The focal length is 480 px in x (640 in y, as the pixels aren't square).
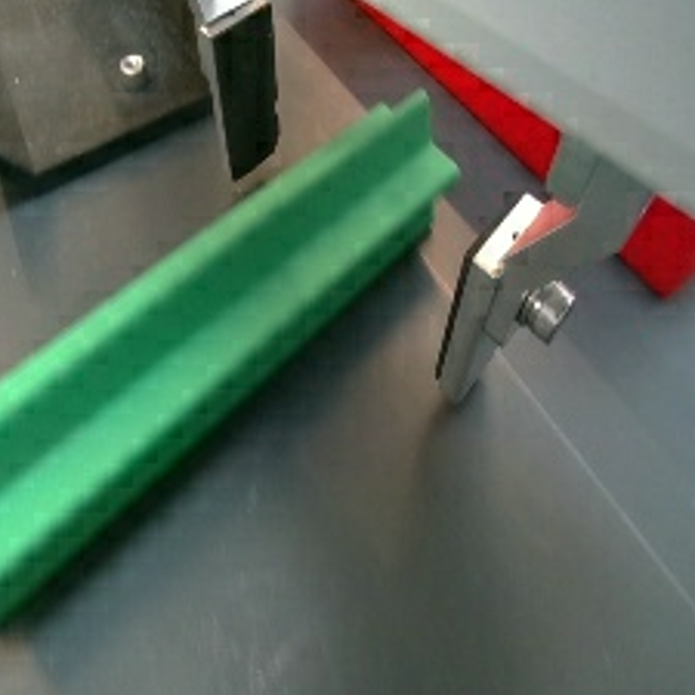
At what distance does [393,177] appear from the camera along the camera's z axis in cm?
14.3

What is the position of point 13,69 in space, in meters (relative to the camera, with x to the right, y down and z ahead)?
(-0.137, -0.086, 0.189)

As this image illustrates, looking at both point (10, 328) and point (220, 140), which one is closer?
point (10, 328)

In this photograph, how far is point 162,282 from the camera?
0.11m

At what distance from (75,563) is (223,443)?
4.1 cm

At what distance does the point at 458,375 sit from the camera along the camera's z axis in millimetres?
134

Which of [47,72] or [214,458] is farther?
[47,72]

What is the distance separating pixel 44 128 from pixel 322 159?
0.12 m

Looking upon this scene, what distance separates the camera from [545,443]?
0.431 ft

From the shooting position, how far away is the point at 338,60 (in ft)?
0.69

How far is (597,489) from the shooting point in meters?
0.13

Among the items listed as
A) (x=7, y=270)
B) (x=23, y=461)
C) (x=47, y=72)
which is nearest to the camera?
(x=23, y=461)

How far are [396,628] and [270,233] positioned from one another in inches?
3.02

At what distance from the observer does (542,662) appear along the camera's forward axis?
10.7 cm

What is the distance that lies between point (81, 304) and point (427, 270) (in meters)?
0.11

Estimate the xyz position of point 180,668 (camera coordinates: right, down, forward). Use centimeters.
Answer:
(-3.6, 5.2, 10.3)

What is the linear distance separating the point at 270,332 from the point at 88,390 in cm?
4.2

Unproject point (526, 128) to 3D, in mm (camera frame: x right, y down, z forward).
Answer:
(64, -59, 176)

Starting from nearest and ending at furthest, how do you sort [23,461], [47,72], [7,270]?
[23,461] < [7,270] < [47,72]

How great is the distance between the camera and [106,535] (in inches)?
4.52

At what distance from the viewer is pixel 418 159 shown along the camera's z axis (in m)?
0.15

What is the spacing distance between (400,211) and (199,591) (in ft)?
0.30

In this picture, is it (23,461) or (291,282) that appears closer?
(23,461)
